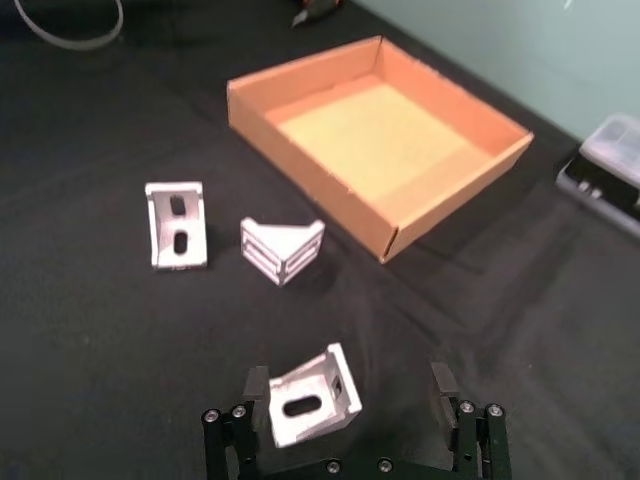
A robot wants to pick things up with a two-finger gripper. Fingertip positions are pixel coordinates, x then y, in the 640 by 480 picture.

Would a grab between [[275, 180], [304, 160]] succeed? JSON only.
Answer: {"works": true}

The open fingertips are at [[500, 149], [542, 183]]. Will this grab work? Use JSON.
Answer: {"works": false, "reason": "finger_hits_object"}

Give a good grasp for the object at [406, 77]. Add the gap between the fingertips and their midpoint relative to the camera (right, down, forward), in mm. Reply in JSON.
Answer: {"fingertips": [[430, 185], [476, 226]], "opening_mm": 53, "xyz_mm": [113, -30, 332]}

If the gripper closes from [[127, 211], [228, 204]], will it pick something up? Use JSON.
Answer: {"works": true}

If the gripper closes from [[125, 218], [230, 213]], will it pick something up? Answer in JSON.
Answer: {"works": true}

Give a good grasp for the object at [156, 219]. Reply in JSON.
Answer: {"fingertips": [[135, 234], [222, 229]]}

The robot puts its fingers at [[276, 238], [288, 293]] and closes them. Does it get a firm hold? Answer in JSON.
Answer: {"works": true}

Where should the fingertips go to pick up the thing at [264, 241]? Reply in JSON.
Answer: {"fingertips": [[222, 262], [337, 255]]}

